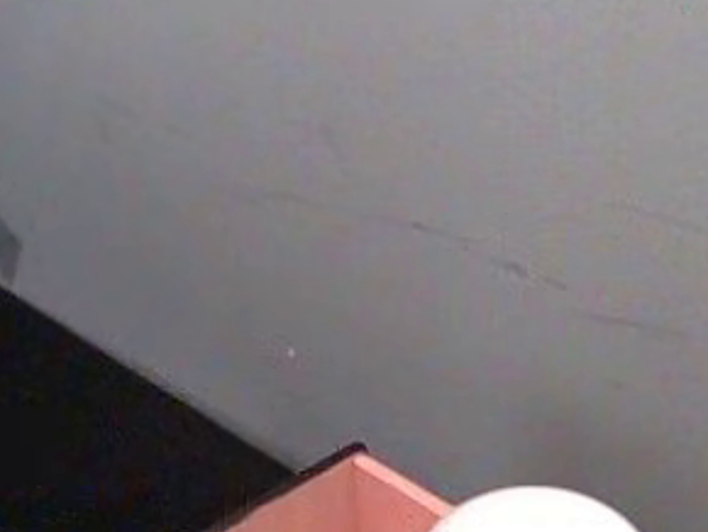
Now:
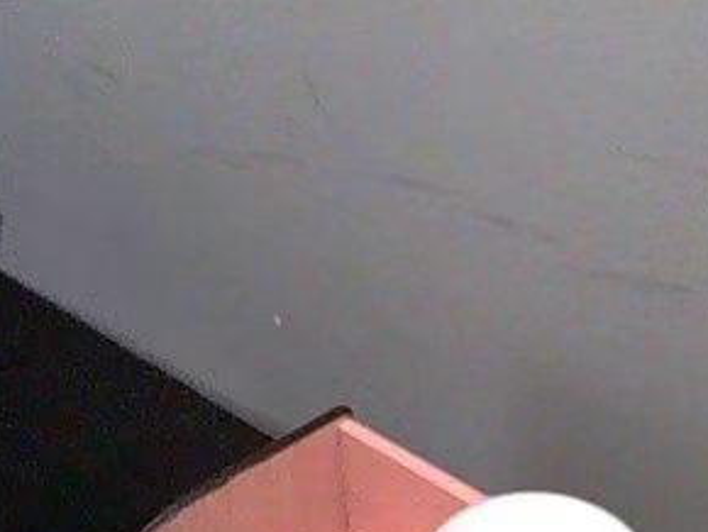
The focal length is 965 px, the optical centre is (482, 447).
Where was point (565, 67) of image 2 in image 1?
[572, 125]
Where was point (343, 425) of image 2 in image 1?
[357, 461]
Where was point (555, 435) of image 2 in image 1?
[559, 469]
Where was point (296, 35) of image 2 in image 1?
[315, 85]
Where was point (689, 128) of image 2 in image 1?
[690, 185]
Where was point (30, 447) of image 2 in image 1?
[47, 472]
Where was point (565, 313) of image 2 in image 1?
[570, 354]
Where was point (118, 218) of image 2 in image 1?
[135, 250]
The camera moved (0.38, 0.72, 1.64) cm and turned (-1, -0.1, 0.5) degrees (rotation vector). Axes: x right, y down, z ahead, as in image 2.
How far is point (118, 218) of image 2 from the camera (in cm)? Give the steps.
Match in image 1: (135, 250)
Lens distortion: small
Without the rotation = (135, 250) rotated by (1, 0.1, -0.5) degrees = (134, 236)
Parallax in y = 236 - 218 = 18 px
Pixels from centre = 236 - 447 = -211 px
Depth = (focal length · move down - pixels from centre · move ahead) / parallax = (965 · 0.72 - (-211) · 1.64) / 18 = (694.8 - (-346.04)) / 18 = 1040.84 / 18 = 57.8 cm
